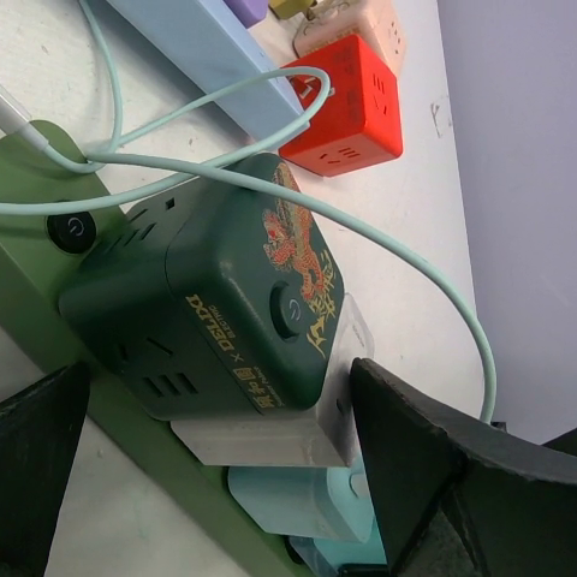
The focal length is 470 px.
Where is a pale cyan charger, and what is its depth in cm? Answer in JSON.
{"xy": [303, 499], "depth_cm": 15.8}
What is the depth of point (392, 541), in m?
0.109
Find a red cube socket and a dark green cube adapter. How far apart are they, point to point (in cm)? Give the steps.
Red cube socket: at (351, 107), depth ≈ 26.2 cm
Dark green cube adapter: at (213, 287), depth ≈ 10.1 cm
Gap in the image plane ≈ 12.3 cm
Depth gap = 26.2 - 10.1 = 16.1 cm
Distance = √(gap in the image plane² + depth gap²) = √(12.3² + 16.1²) = 20.3 cm
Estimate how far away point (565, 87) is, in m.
0.625
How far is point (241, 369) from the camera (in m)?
0.115
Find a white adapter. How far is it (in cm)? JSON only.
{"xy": [267, 439], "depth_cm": 13.6}
